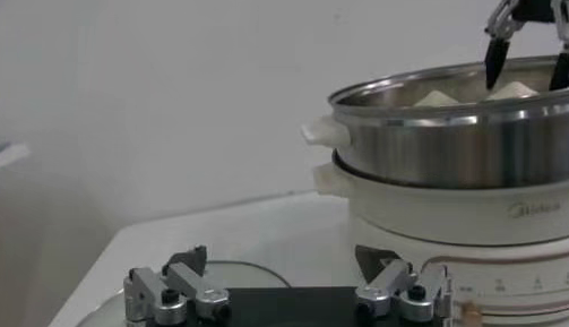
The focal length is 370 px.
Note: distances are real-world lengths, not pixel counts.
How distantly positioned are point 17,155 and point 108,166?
17.5cm

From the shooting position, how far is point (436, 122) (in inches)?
12.24

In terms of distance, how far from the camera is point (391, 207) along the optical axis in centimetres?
36.4

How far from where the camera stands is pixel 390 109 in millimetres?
332

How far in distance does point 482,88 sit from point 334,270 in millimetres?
315

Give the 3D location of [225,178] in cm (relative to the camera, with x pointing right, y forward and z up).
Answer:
(-12.0, 75.1, -3.0)

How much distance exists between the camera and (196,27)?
67.1cm

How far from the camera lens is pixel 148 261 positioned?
578 mm

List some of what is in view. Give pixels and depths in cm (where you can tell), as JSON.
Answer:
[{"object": "glass cover", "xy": [238, 276]}, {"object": "shiny perforated steamer", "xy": [475, 140], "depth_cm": 30.3}]

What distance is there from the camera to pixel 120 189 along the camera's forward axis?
2.421ft

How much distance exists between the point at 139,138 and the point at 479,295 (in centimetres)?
61.4

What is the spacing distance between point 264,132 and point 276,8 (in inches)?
8.98

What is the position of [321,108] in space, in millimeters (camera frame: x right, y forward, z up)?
(71, 731, 107)

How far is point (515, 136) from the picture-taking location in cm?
29.5

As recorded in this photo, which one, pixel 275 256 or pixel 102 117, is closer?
pixel 275 256

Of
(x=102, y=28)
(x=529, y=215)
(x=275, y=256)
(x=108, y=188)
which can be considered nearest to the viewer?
(x=529, y=215)

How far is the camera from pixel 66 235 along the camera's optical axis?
29.67 inches

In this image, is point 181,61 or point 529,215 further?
point 181,61
